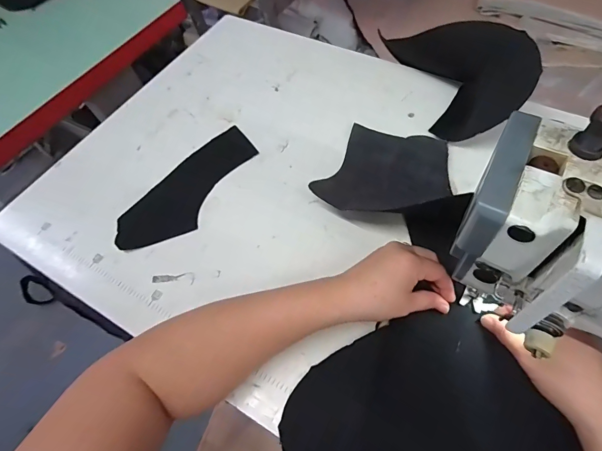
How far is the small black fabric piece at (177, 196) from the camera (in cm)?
49.6
